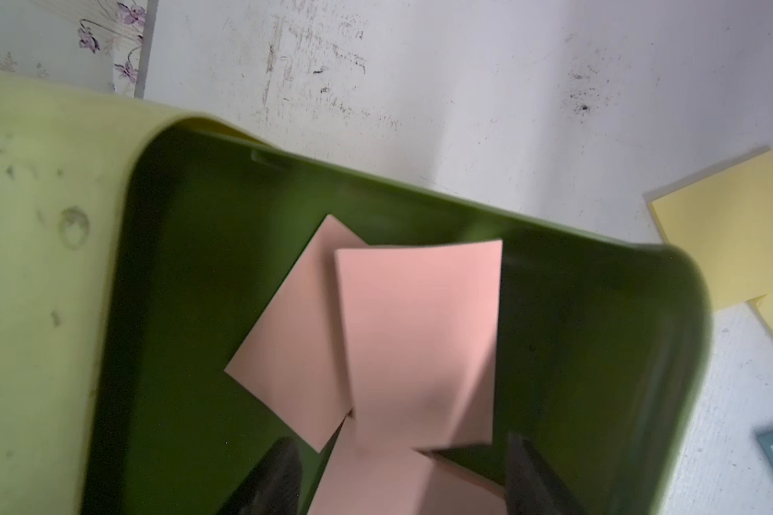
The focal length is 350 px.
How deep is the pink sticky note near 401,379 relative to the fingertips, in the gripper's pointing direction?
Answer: 35 millimeters.
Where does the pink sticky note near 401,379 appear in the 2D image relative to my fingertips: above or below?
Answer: Above.
